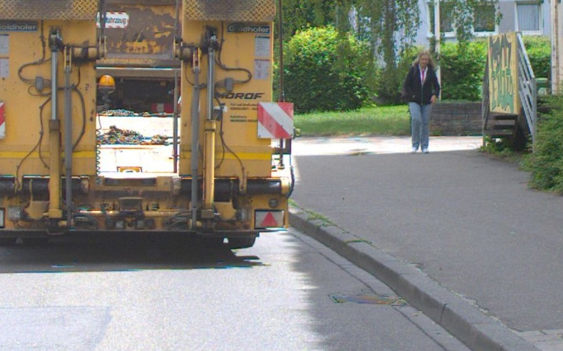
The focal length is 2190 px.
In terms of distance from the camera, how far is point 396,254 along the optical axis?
17.8 metres

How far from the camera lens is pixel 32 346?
41.0 feet

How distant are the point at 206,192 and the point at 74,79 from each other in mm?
1377

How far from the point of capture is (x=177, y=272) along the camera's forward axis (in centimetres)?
1750

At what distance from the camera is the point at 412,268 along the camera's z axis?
54.3 feet

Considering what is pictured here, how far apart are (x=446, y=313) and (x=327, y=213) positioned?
9.46 meters

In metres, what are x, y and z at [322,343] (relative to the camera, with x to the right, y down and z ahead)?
(0.24, 0.98, 12.88)

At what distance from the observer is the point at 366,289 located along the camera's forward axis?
52.7ft

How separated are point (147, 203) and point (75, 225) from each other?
0.66 metres

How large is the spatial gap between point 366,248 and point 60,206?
296 cm

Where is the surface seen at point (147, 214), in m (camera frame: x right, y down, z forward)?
(-1.04, 0.30, 17.05)

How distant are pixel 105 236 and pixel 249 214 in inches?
44.4

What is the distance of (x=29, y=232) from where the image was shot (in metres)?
16.8

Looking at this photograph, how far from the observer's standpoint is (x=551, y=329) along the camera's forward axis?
491 inches

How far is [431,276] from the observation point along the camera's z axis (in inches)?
622

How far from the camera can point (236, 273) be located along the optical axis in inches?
691

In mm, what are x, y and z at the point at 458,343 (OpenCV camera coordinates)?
(1033, 978, 12875)
